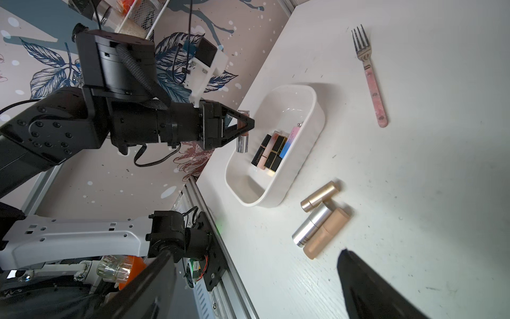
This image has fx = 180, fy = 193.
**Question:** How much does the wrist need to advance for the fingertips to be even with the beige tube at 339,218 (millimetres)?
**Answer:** 130 mm

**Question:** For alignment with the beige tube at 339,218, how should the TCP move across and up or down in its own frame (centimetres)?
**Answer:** right: 11.6 cm and down: 9.8 cm

